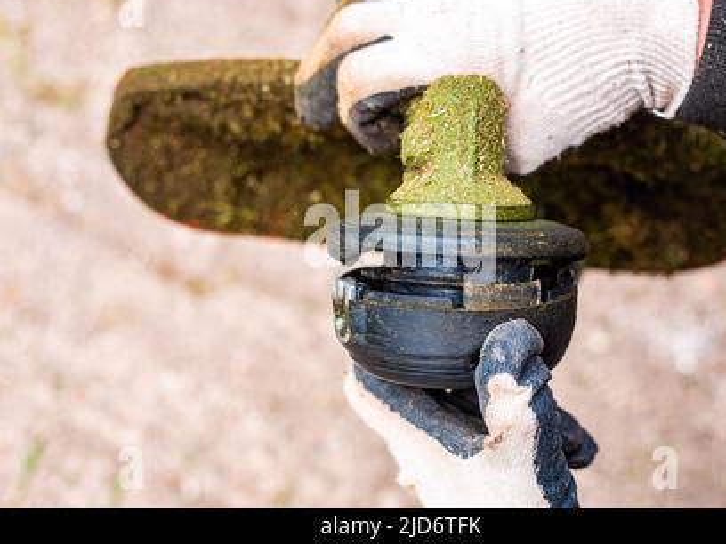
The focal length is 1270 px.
Question: What does the white work glove at (x=486, y=443) measure across?
Answer: approx. 105 mm

Question: How far away from the viewer does the white work glove at (x=486, y=443) sit?
Answer: approx. 544 mm

